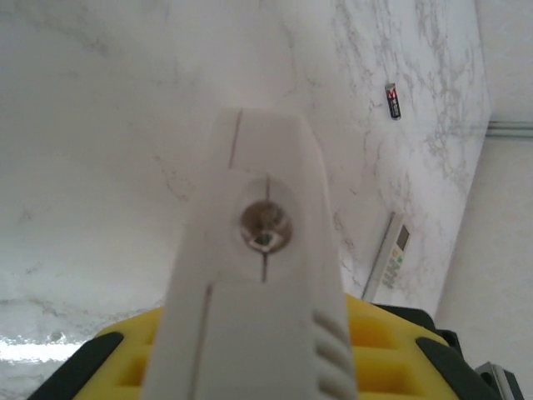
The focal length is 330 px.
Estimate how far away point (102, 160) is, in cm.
15.0
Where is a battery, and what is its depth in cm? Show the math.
Position in the image: (389, 87)
Edge pixels: (389, 83), (396, 119)
Span in the image = √((396 - 389)² + (119 - 83)²) = 37 px
Physical span ≈ 4.2 cm
Distance = focal length × physical span / span in the image = 330 × 4.2 / 37 = 37.5 cm
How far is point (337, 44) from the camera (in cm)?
27.1
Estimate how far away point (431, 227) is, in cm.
57.4
